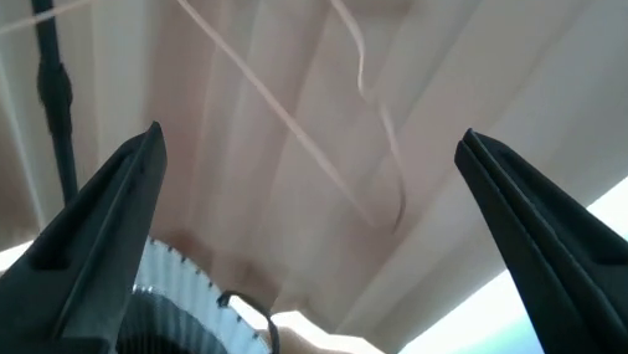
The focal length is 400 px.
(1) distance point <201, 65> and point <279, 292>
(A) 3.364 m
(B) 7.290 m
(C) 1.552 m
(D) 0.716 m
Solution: (D)
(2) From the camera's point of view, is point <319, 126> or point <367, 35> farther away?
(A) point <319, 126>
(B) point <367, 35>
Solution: (A)
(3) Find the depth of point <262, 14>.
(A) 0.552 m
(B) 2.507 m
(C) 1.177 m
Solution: (A)
